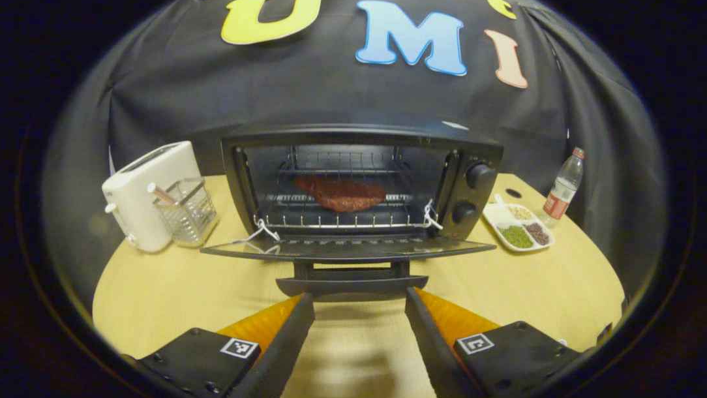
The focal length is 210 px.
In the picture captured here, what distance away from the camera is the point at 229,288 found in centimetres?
24.0

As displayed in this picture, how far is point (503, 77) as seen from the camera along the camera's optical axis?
45.9 centimetres

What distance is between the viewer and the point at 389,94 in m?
0.491

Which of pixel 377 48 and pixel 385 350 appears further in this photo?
pixel 377 48

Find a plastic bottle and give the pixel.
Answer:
[563, 190]

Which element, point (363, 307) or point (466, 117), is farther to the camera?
point (466, 117)

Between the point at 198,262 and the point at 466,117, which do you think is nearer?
the point at 198,262

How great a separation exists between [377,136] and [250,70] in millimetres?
499

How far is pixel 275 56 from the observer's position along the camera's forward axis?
0.404 meters

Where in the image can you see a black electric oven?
[362, 186]

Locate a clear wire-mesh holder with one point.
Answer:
[187, 210]

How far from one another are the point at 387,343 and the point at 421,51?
723 mm

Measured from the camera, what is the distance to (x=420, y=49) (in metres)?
0.424

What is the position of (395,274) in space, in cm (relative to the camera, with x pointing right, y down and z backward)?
(3.5, 7.2, -16.2)

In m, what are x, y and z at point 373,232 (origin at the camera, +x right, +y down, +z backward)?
(0.028, 0.054, -0.290)

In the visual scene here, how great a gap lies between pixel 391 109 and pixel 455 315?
553 mm

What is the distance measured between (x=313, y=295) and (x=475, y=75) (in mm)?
741

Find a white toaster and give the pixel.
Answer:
(144,197)

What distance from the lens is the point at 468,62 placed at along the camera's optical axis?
436 millimetres

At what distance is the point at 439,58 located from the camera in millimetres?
437

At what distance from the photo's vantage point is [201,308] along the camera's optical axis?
0.198 m
